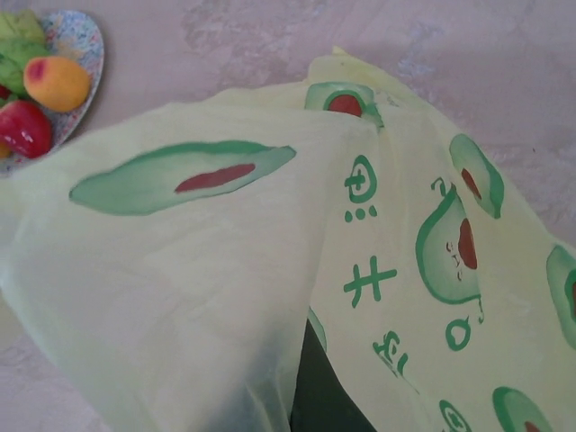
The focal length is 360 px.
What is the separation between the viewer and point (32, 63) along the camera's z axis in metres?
0.407

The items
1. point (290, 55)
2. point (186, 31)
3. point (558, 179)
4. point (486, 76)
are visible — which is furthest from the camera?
point (186, 31)

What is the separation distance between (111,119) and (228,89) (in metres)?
0.162

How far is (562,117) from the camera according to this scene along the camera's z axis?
0.857ft

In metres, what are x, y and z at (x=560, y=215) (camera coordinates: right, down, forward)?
(0.192, 0.001, 0.245)

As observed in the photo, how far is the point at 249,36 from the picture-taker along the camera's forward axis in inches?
15.28

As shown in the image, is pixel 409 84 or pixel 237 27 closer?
pixel 409 84

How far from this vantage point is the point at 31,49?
436 millimetres

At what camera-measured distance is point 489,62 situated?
0.290 metres

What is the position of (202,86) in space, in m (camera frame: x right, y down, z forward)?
(-0.092, -0.141, 0.392)

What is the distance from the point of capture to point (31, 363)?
37.3 centimetres

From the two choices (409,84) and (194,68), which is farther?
(194,68)

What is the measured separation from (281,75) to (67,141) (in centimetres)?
28.9

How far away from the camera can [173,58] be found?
0.421 meters

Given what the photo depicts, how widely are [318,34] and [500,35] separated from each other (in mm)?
163

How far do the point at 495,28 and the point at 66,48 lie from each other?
532 mm

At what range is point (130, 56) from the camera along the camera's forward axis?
1.476 feet

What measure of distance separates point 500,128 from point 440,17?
0.121 meters

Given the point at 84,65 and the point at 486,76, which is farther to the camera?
the point at 84,65

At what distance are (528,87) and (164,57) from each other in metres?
0.382

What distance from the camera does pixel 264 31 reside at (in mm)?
383

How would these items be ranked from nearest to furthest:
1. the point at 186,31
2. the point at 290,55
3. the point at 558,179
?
the point at 558,179, the point at 290,55, the point at 186,31

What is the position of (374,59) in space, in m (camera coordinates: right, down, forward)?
(0.082, -0.142, 0.326)
